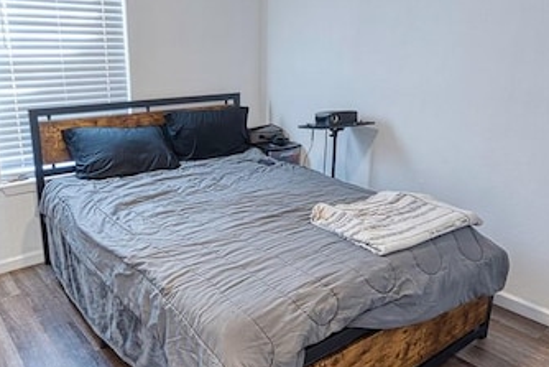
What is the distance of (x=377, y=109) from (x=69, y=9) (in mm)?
2170

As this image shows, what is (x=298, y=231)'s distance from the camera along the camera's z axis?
210 centimetres

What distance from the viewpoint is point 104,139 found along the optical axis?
2.89 m

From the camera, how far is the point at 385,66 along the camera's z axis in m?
3.14

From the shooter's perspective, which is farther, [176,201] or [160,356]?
[176,201]

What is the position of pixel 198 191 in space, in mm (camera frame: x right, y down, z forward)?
(-450, 43, 2629)

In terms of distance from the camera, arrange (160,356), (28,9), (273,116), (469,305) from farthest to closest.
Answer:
(273,116) > (28,9) > (469,305) > (160,356)

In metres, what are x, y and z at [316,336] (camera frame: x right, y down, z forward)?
(0.13, 0.49, 1.53)

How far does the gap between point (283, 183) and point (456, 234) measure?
1023mm

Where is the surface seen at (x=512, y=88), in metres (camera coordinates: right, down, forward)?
(1.26, -0.52, 2.60)

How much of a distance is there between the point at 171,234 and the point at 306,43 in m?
2.20

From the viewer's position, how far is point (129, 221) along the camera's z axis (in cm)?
217

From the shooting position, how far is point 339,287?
1660 millimetres

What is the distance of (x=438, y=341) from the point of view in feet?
7.14

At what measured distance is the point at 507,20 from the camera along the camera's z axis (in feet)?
8.37

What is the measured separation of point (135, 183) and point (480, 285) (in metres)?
1.86

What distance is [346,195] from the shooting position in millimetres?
2632

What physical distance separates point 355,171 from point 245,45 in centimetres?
143

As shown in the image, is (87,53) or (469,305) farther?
(87,53)

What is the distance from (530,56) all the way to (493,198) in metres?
0.80

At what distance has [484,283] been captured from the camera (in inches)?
84.1

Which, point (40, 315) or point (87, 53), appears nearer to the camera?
point (40, 315)

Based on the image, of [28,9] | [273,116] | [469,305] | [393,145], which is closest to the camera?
[469,305]
